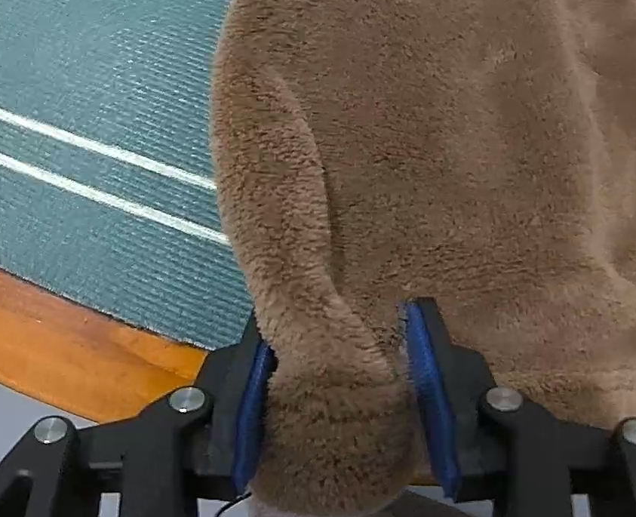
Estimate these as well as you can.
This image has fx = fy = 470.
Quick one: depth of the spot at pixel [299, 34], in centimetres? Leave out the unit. 12.0
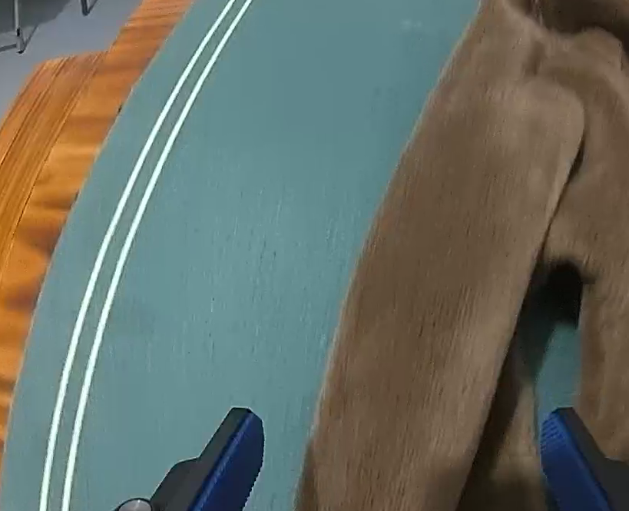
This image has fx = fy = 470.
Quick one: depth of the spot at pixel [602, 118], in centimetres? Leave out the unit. 16.1
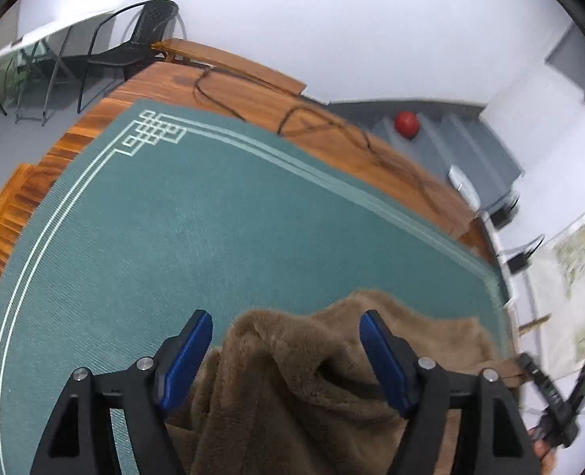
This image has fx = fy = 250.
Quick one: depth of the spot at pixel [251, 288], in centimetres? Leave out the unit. 18.8
